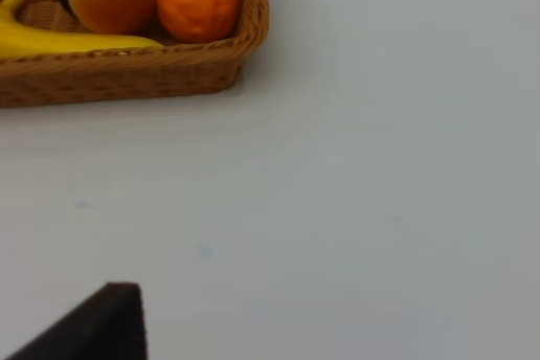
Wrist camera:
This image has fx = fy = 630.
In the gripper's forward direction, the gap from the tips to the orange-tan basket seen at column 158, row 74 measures 14.3 in.
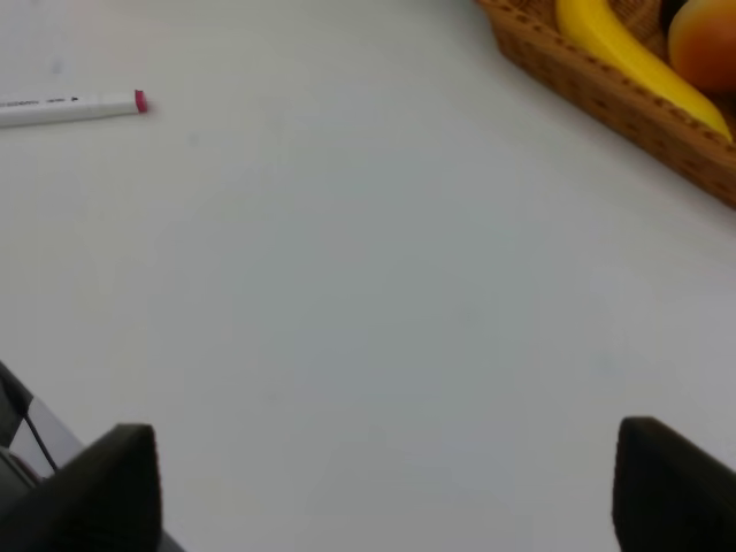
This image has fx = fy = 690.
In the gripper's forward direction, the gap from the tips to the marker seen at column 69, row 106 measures 15.1 in.
